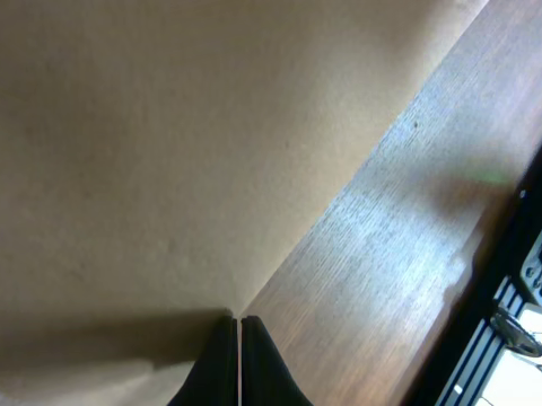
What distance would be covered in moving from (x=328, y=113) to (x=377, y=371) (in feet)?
0.788

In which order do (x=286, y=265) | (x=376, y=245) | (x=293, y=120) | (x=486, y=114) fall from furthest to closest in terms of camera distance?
(x=486, y=114)
(x=376, y=245)
(x=286, y=265)
(x=293, y=120)

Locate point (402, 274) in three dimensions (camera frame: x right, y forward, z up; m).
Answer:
(0.102, 0.294, -0.056)

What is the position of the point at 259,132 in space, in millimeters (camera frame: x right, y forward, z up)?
(-4, 119, 23)

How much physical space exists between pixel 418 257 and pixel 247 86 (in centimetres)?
23.8

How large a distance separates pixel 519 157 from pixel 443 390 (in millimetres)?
226

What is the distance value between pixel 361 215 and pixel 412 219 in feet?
0.179

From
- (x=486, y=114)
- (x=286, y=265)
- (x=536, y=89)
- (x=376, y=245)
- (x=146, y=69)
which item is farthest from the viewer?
(x=536, y=89)

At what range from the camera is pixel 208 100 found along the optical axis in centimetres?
11.1

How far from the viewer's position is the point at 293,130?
0.409 ft

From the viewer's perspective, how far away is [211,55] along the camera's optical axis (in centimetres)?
11.0

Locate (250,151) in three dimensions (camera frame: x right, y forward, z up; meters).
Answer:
(-0.007, 0.118, 0.017)

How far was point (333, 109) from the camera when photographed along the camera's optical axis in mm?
132

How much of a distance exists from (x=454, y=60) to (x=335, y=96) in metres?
0.211

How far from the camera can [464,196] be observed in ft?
1.064

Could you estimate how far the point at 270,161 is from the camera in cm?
12.2

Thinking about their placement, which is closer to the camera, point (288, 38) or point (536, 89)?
point (288, 38)

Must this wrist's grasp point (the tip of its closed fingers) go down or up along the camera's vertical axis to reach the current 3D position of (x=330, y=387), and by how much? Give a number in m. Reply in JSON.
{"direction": "down", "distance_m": 0.100}

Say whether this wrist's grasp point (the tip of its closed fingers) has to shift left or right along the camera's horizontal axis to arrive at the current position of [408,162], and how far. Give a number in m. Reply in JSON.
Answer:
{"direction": "right", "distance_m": 0.109}

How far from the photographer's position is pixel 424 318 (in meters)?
0.317

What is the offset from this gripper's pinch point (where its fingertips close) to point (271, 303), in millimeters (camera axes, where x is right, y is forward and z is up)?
(8, 134, -29)

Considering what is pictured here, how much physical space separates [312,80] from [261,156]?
32mm

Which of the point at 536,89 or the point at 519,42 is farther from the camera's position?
the point at 536,89

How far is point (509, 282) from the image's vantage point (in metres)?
0.345

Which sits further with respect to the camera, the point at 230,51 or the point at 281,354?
the point at 281,354

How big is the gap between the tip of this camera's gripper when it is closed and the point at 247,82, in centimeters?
7.5

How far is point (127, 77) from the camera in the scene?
0.101 m
